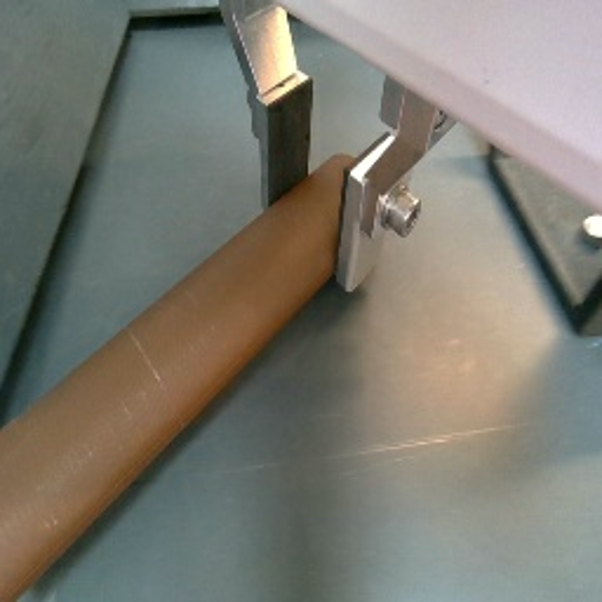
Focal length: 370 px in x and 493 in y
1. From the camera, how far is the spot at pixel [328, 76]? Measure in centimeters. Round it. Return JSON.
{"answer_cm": 24}
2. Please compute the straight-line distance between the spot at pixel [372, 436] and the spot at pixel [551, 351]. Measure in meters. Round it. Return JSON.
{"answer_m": 0.08}
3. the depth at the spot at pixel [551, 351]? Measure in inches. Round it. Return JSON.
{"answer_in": 5}
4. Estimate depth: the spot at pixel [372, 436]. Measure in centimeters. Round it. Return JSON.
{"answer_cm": 12}
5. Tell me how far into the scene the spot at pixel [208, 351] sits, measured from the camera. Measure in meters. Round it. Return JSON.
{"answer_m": 0.12}
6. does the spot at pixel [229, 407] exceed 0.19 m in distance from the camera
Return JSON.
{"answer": false}
